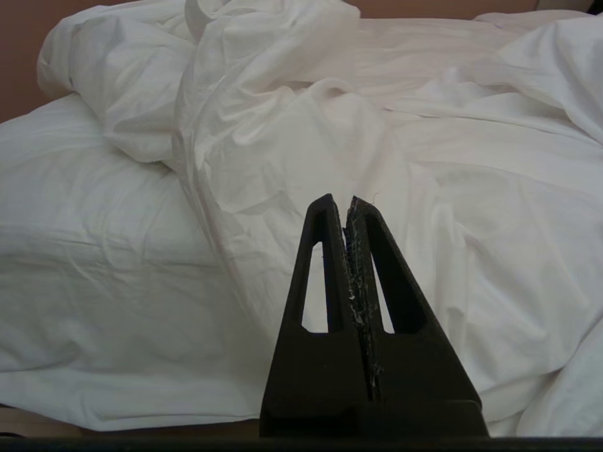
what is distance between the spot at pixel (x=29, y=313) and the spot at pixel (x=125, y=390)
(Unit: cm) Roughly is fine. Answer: 15 cm
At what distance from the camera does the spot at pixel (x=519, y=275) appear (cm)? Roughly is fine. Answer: 30 cm
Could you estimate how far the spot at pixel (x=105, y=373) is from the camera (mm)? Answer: 522 mm
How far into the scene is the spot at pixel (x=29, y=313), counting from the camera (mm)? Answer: 498 mm
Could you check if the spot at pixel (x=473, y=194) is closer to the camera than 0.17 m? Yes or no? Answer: no
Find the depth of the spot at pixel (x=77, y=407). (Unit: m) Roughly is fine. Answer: 0.51 m
